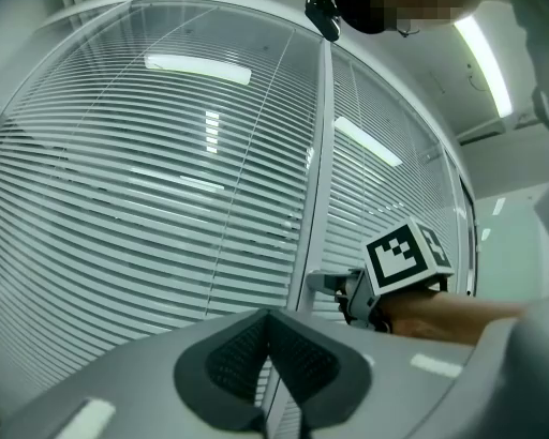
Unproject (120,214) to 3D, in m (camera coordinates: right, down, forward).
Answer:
(-0.269, -0.014, 0.219)

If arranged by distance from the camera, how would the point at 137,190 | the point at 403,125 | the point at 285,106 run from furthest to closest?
the point at 403,125 → the point at 285,106 → the point at 137,190

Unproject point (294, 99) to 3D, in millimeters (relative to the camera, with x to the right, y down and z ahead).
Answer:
(58, -346, 409)

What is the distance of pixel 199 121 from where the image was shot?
305 mm

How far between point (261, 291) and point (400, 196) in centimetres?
54.0

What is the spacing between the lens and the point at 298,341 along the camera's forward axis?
68 millimetres

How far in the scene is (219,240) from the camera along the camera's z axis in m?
0.278

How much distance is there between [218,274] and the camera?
10.41 inches

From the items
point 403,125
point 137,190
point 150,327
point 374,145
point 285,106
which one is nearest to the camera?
point 150,327

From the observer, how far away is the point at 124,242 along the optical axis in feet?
0.704

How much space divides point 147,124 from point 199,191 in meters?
0.195

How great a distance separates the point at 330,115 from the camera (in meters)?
0.414

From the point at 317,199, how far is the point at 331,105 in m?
0.329

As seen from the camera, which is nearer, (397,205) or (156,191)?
(156,191)

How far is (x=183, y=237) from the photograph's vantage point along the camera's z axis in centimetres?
25.7

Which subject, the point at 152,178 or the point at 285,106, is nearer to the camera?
the point at 152,178

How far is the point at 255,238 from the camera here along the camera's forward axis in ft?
0.992

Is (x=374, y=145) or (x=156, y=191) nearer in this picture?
(x=156, y=191)

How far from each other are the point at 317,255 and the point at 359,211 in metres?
0.188

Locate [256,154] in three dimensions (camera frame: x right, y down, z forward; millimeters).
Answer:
(-37, -140, 337)

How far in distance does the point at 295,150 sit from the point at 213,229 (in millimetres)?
259

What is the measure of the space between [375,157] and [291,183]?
1.107ft

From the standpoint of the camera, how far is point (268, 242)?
0.309 meters
